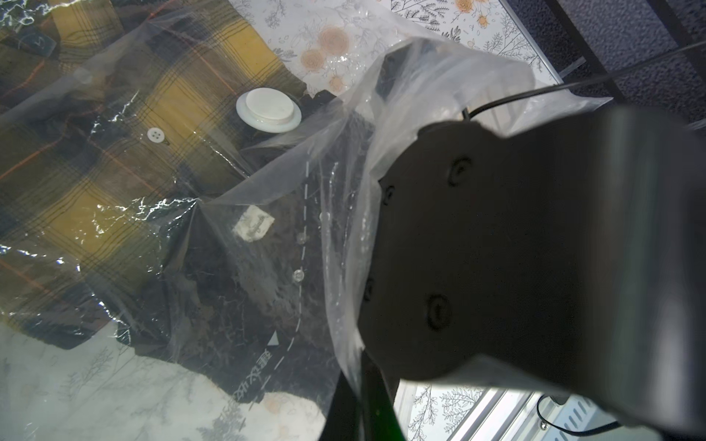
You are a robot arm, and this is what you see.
The plaid cloth shirt at column 96, row 172 is at a depth of 21.3 centimetres.
Point column 100, row 339 is at a depth of 22.4 centimetres.
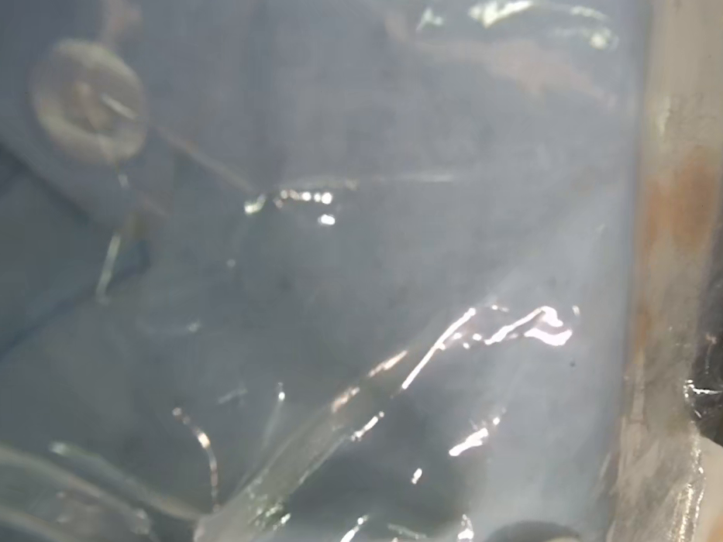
Point column 278, row 54 is at a depth of 7.5 centimetres.
Point column 197, row 511 is at a depth of 9.2 centimetres.
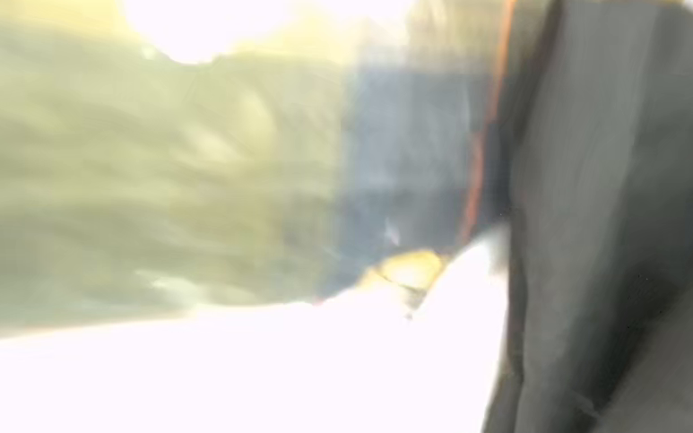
Point column 299, row 363 is at a depth of 12.5 centimetres.
Point column 295, row 132 is at a depth of 12.4 centimetres.
